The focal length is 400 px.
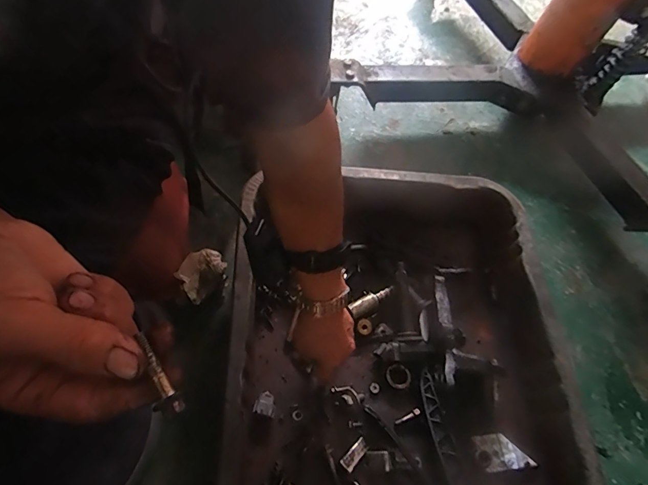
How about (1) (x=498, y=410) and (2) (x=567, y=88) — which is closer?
(1) (x=498, y=410)

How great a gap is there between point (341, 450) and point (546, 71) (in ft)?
2.601

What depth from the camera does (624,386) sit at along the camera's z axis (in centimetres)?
62.1

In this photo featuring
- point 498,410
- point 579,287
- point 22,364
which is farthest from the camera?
point 579,287

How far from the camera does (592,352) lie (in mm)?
642

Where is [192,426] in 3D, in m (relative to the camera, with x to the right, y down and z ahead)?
(-0.189, 0.266, 0.555)

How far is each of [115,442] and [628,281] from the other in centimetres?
84.2

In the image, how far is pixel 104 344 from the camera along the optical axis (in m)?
0.173

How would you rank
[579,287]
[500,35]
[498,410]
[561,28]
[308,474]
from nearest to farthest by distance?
[308,474] < [498,410] < [579,287] < [561,28] < [500,35]

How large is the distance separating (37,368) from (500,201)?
648 mm

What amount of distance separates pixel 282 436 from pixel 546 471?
0.350m

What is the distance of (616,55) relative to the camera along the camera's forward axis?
818mm

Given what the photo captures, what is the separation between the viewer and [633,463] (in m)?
0.568

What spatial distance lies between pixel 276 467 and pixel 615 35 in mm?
918

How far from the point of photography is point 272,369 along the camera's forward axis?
1.868 ft

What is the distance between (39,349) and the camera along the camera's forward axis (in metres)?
0.165

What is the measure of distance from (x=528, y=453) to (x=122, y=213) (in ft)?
1.917

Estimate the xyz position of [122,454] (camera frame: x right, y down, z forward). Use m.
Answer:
(-0.255, 0.269, 0.483)

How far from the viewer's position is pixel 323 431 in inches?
20.90

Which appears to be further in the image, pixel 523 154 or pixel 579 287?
pixel 523 154

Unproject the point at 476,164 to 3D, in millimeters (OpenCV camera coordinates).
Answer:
(306, -156, 838)

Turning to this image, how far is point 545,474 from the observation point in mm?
534

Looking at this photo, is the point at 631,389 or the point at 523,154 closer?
the point at 631,389
